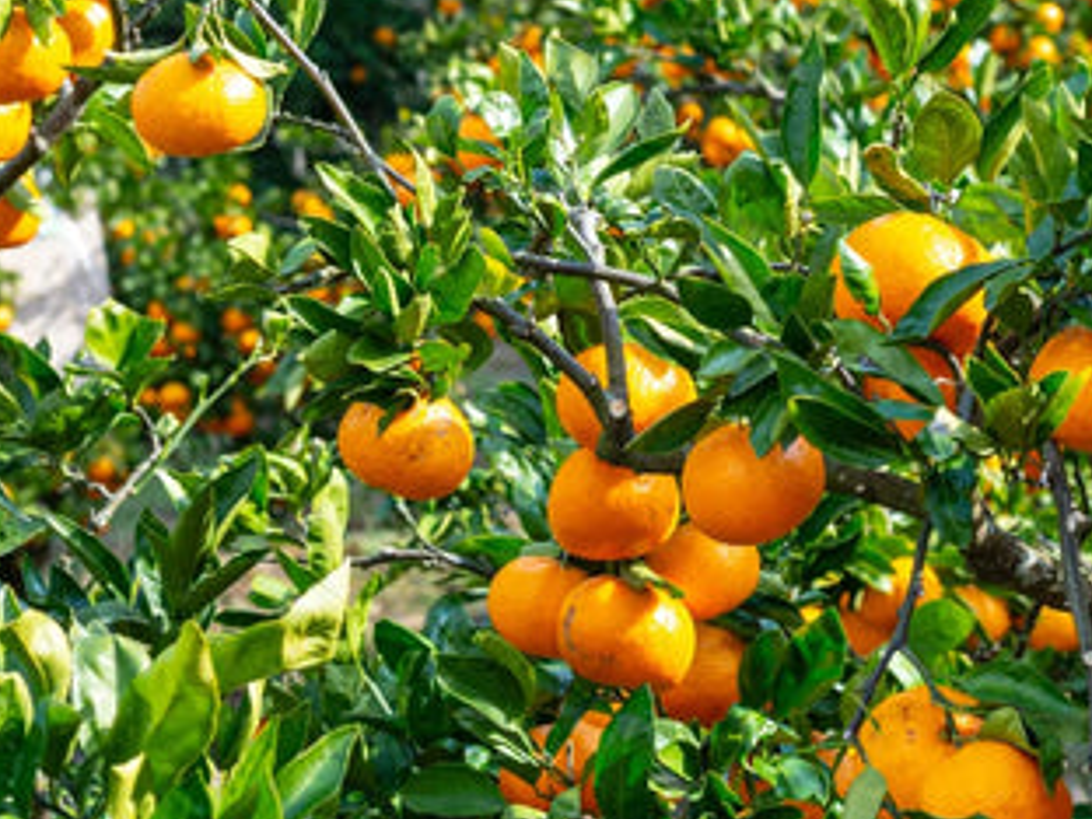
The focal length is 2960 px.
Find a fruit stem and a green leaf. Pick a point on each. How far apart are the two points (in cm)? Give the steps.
Fruit stem: pixel (1086, 642), depth ≈ 127.2 cm
Green leaf: pixel (169, 712), depth ≈ 116.5 cm
Gap across the image ≈ 38.2 cm
Depth gap = 127.2 − 116.5 = 10.7 cm
Straight-line distance = √(gap across the image² + depth gap²) = √(38.2² + 10.7²) = 39.7 cm
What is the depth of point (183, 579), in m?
1.574
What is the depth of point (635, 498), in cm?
136.4
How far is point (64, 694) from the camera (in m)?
1.217
